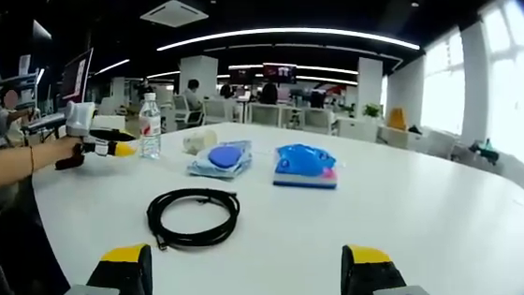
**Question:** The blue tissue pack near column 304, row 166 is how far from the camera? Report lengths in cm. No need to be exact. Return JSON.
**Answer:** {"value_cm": 39}

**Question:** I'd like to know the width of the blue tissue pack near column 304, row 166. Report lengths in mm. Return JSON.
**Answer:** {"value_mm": 86}

